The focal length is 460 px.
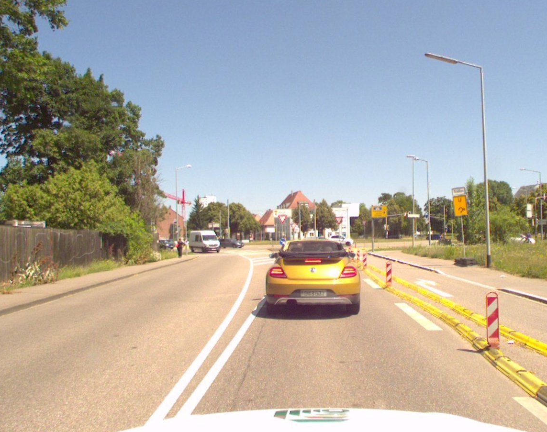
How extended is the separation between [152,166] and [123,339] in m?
39.1

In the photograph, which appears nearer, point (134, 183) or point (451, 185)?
point (451, 185)

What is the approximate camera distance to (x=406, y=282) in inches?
543

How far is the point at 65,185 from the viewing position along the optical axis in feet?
96.4

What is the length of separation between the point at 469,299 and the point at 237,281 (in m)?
8.17

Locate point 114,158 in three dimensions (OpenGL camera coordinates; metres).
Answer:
(-11.81, 4.22, -35.94)

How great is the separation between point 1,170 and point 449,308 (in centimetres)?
3235

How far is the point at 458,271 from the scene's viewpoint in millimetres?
17793

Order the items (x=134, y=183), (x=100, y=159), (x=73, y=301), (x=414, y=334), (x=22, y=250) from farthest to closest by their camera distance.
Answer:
(x=134, y=183)
(x=100, y=159)
(x=22, y=250)
(x=73, y=301)
(x=414, y=334)

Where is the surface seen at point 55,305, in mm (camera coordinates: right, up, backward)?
(-5510, -2272, -12179)

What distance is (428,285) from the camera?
13448 millimetres

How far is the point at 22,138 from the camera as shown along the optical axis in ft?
112

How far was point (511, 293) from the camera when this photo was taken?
11165mm

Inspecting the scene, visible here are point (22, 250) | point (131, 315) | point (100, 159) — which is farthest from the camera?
point (100, 159)

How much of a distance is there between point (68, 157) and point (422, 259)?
2529 centimetres

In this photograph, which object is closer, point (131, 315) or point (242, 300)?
point (131, 315)

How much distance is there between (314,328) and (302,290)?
77 centimetres

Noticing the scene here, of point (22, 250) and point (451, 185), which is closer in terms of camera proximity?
point (22, 250)

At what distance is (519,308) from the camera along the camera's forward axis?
29.3ft

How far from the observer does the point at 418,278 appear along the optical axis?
15.9m

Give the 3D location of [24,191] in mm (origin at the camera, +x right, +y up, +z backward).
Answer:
(-15337, 1460, -30074)

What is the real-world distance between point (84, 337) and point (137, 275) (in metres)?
14.4

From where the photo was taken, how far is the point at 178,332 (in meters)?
7.61
